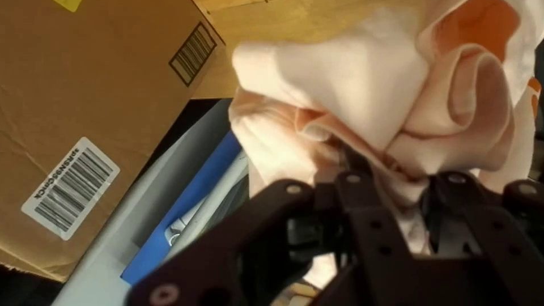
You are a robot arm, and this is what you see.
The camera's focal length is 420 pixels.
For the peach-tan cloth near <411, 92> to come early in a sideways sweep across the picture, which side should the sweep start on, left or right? right
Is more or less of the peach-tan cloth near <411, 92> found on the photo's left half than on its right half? less
